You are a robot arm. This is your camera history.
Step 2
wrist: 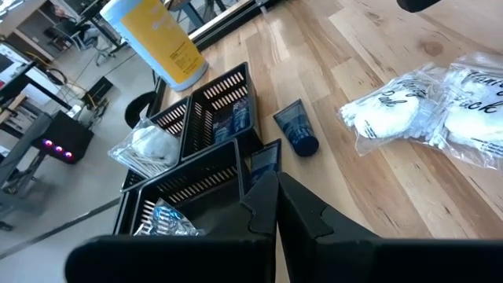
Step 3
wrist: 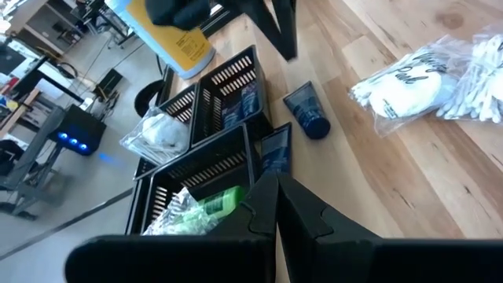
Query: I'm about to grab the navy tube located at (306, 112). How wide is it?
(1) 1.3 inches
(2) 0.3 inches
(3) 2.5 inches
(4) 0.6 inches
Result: 1
